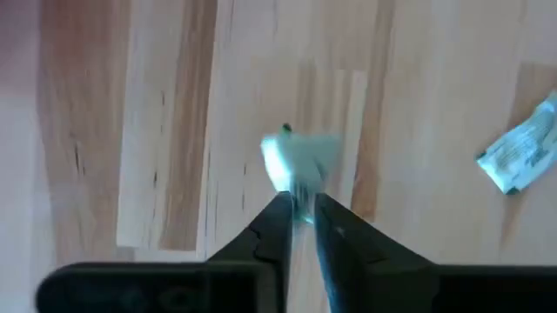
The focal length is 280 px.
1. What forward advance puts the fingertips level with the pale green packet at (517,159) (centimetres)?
6.1
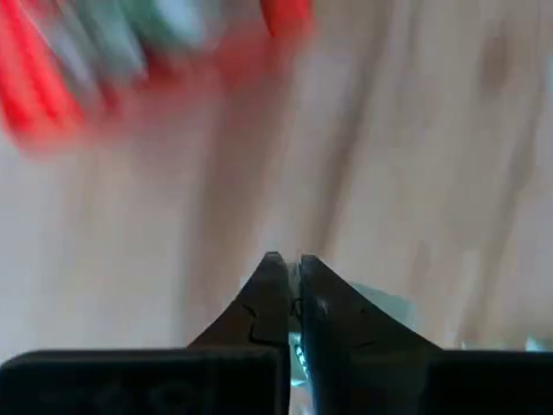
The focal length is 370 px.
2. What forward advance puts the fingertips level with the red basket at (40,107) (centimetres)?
9.2
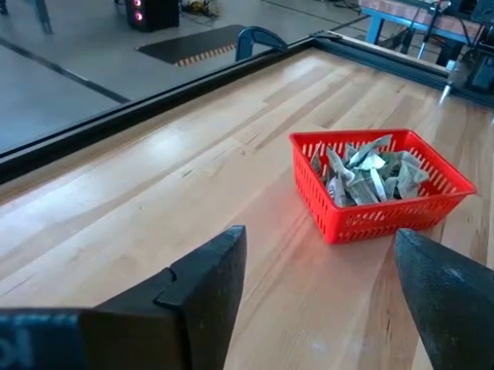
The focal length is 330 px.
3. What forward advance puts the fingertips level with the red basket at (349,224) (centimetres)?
15.8
